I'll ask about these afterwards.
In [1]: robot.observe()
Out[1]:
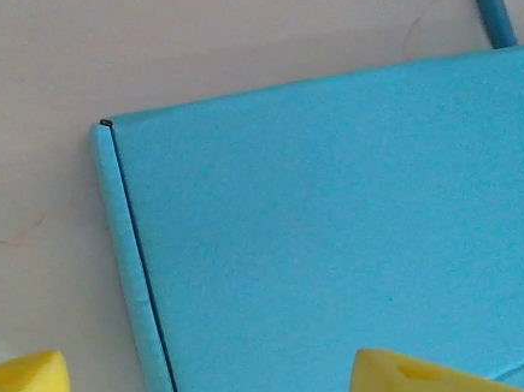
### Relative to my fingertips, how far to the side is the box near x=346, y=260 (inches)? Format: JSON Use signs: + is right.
{"right_in": 1.8}

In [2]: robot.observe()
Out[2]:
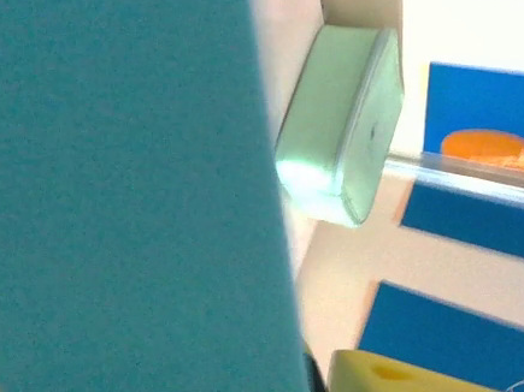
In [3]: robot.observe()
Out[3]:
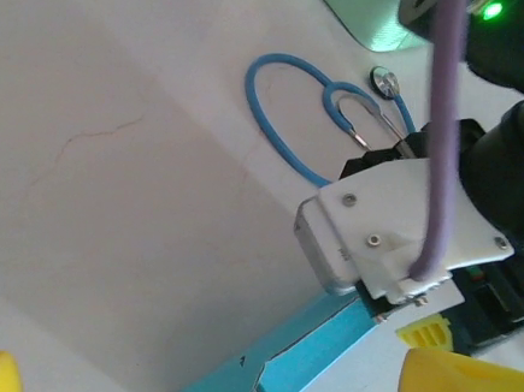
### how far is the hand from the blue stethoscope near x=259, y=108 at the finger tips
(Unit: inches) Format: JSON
{"estimate_in": 16.0}

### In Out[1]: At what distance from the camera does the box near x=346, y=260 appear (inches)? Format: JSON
{"estimate_in": 6.3}

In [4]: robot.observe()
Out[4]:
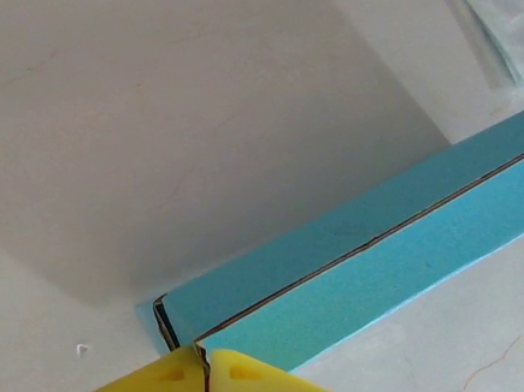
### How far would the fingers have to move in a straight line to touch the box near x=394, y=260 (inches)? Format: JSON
{"estimate_in": 1.9}

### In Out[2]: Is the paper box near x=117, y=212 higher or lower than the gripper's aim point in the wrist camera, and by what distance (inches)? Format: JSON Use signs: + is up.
{"up_in": 1.9}

